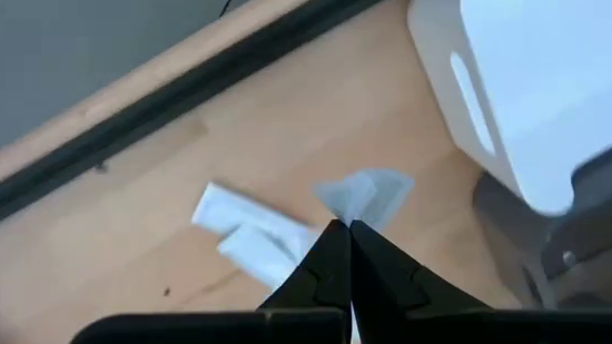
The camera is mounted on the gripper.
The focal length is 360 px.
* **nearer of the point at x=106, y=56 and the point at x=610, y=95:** The point at x=610, y=95.
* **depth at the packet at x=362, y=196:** 0.12 m.
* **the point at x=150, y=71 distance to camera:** 0.21 m.
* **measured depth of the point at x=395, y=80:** 0.23 m.
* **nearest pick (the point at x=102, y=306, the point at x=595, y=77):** The point at x=595, y=77.
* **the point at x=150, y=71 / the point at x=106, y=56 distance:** 0.85 m.
